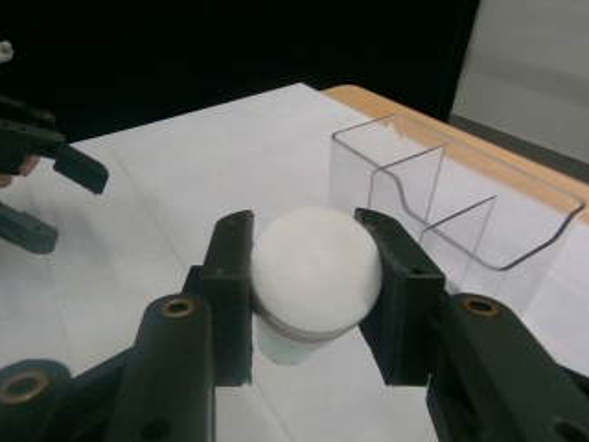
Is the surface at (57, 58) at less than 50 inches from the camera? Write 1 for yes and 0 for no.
1
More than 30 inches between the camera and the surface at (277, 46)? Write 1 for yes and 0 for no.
1
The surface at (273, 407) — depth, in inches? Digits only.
8.6
